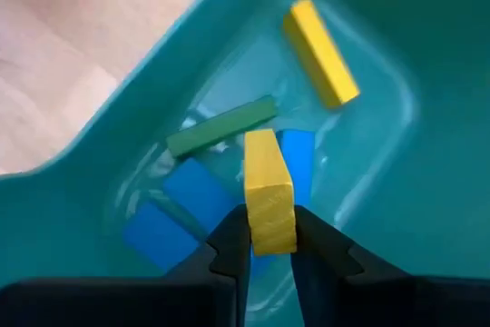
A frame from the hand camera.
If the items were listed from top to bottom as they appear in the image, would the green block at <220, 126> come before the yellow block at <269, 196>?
yes
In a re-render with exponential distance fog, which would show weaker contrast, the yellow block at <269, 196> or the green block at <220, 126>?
the green block
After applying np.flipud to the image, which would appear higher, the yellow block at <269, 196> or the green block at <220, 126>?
the yellow block
